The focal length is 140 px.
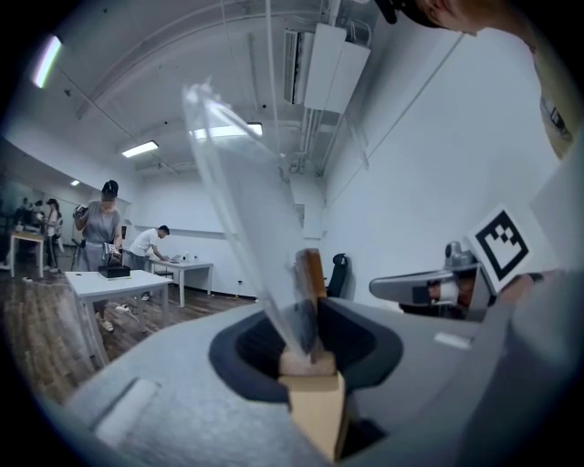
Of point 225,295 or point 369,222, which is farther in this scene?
point 225,295

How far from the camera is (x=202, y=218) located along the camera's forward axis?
2.707m

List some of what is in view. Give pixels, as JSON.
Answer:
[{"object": "card stand", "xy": [239, 182]}]

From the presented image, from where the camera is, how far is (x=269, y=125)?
1853 millimetres

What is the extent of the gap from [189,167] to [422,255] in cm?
425.2

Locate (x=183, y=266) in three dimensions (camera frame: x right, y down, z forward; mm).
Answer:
(-1836, 575, 1812)

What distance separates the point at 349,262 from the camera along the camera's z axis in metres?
1.577

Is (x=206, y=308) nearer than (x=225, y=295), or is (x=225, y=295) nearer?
(x=206, y=308)

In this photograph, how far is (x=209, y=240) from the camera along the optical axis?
2.745 meters

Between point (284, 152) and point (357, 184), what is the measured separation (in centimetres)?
172.9

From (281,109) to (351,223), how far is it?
6.560 feet

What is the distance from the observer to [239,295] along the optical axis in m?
2.647

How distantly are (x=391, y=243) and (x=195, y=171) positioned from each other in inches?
161.14

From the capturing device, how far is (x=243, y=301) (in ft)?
8.228

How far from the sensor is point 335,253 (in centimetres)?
206.0

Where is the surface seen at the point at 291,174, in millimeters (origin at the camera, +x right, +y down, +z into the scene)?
(-138, -1270, 2943)

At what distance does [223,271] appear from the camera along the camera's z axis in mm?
2686

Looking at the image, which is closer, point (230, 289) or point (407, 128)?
point (407, 128)
